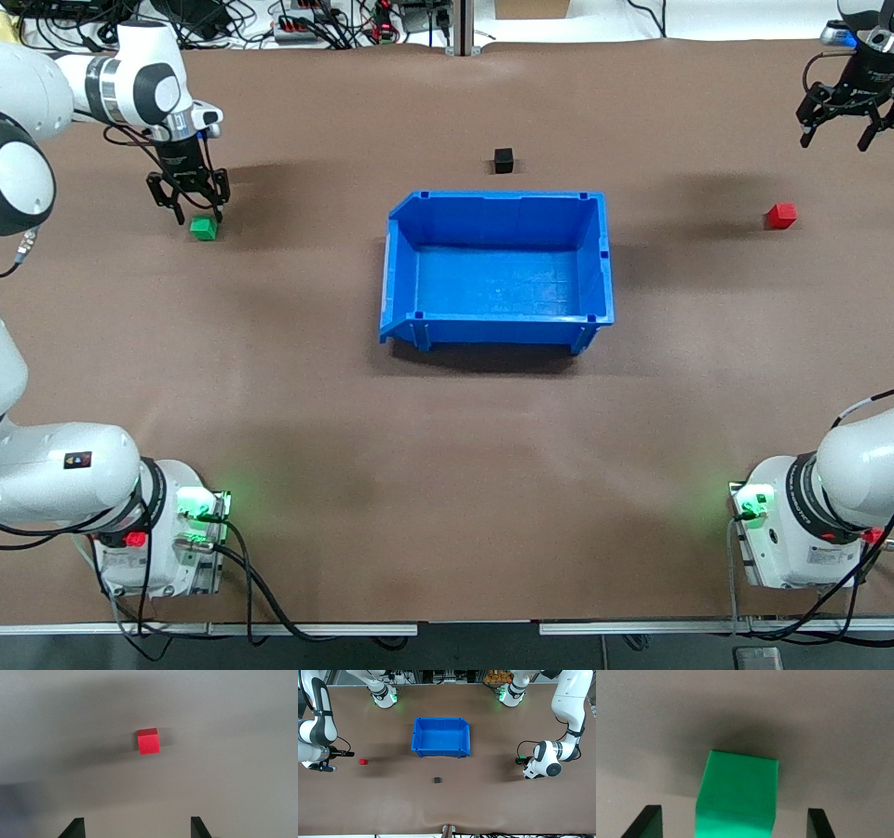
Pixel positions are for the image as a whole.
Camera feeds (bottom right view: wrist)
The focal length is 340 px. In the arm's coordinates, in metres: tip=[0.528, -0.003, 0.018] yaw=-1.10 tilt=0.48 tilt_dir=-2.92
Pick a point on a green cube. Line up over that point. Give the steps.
Green cube: at (736, 802)
Spot straight below the gripper: (733, 835)
Error right in the image ≈ 0.004 m
Error up in the image ≈ 0.027 m
Image right, in the arm's axes = (cos(yaw), sin(yaw)) = (cos(-1.10), sin(-1.10)) = (0.454, -0.891)
Image up, in the arm's axes = (-sin(yaw), cos(yaw)) = (0.891, 0.454)
Move = error right * image right + error up * image up = 0.004 * (0.454, -0.891) + 0.027 * (0.891, 0.454) = (0.026, 0.009) m
New position = tip + move = (0.528, -0.003) + (0.026, 0.009) = (0.554, 0.006) m
Length of the move = sqrt(0.026^2 + 0.009^2) = 0.028 m
Already lined up (within 0.02 m)? 0.028 >= 0.02, so no
